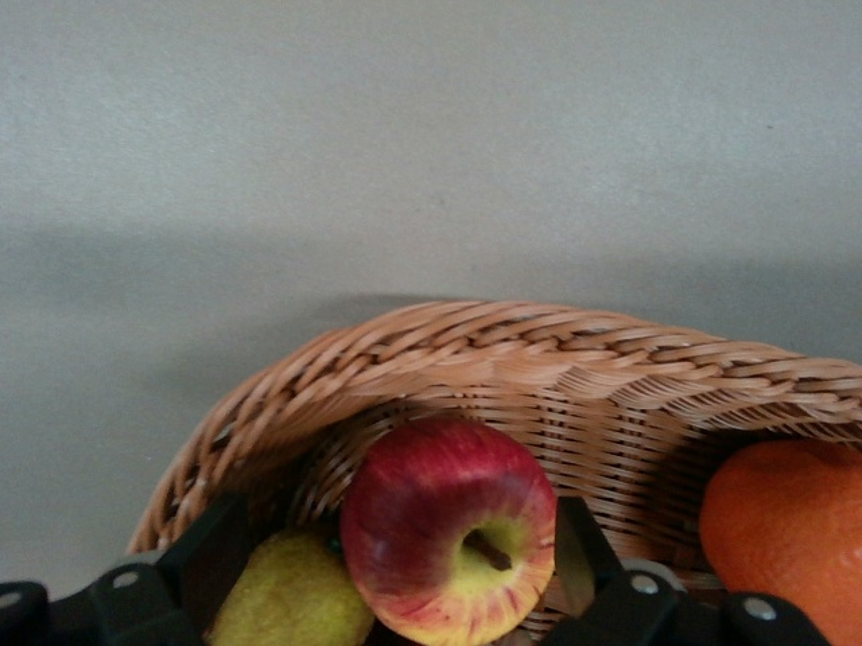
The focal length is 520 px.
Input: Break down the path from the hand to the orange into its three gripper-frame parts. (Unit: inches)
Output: right by 5.1; up by 0.1; forward by 0.5
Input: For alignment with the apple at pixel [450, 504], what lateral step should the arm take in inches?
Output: right by 0.6
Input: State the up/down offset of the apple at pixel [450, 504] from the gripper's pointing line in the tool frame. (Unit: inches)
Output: up by 0.4
